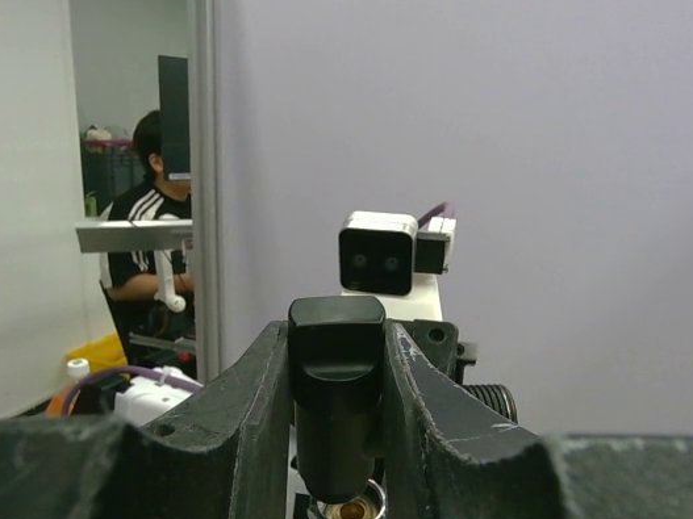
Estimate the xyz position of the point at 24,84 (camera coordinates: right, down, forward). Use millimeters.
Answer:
(-1523, -826, 2426)

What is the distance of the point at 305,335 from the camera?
0.13 metres

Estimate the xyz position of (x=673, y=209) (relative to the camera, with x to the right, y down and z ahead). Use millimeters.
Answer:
(353, -54, 556)

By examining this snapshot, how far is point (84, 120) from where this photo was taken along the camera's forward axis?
2.88 metres

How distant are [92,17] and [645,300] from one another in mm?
3195

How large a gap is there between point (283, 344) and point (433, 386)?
0.133ft

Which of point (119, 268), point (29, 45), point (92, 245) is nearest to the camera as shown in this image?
point (92, 245)

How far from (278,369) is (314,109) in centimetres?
60.1

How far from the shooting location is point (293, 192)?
0.69m

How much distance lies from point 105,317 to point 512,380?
2831mm

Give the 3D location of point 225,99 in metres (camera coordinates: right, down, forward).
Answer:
(-0.164, -0.217, 0.704)

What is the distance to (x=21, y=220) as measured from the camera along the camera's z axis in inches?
96.74

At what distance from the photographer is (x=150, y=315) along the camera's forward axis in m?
1.65

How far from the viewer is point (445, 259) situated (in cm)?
29.4

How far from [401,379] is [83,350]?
3.11m

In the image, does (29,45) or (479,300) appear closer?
(479,300)

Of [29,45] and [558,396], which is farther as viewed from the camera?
[29,45]

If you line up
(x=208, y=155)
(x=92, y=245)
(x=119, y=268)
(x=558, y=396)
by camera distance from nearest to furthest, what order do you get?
(x=558, y=396), (x=208, y=155), (x=92, y=245), (x=119, y=268)

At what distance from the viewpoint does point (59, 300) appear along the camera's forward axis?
2.68 m

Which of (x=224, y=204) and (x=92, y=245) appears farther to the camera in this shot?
(x=92, y=245)

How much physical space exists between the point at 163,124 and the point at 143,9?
8.947 ft

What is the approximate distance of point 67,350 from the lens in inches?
107.79

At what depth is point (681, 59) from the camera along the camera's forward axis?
531 millimetres
